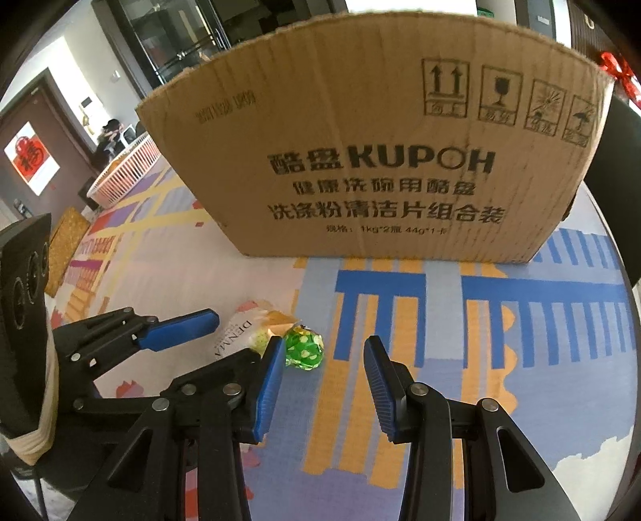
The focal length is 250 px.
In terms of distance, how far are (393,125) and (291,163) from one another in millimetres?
49

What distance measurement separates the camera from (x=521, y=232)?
10.9 cm

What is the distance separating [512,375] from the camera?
108 mm

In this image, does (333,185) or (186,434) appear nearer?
(186,434)

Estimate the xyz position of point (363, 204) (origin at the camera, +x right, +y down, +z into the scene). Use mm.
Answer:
(21, -37, 123)

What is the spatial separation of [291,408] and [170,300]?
155 millimetres

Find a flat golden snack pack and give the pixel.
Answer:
[66, 245]

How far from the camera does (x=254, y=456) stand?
4.77 inches

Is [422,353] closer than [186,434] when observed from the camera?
No

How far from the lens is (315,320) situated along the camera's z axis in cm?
16.0

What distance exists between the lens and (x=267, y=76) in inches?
2.62

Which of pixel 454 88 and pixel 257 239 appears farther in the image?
pixel 257 239

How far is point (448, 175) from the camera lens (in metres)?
0.093

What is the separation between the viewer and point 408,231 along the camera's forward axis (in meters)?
0.135

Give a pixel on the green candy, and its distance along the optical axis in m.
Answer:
(305, 349), 0.130 m

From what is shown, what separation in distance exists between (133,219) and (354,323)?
41.6cm

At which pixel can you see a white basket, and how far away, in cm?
(128, 170), 39.5 cm

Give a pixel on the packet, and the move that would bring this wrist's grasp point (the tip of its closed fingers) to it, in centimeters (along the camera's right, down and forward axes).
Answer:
[240,333], offset (-5.1, -0.2, 0.9)

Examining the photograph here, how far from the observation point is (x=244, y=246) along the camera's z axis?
18.3cm

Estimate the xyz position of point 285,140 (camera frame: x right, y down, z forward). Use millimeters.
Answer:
(-17, -58, 94)

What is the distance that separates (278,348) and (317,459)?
0.245 feet
